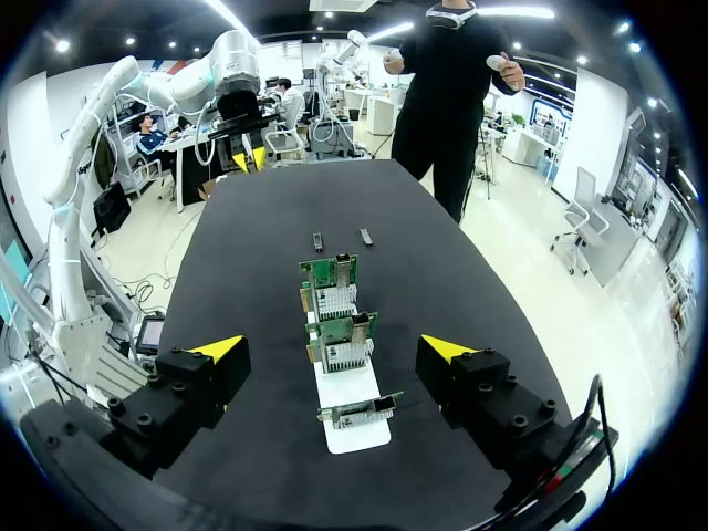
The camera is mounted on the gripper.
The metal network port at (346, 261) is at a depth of 24.9 cm.
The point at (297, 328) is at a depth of 35.2 cm.
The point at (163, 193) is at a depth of 246.8 cm.
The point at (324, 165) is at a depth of 78.7 cm.
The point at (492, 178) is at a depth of 251.1 cm.
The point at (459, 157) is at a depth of 93.0 cm.
